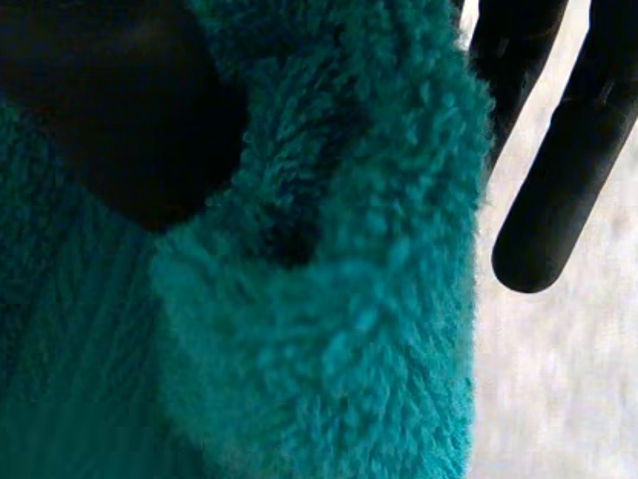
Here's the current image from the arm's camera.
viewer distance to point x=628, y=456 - 494 mm
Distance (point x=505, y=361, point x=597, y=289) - 110 mm
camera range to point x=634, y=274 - 528 mm
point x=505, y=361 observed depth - 494 mm
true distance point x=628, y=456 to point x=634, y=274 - 160 mm
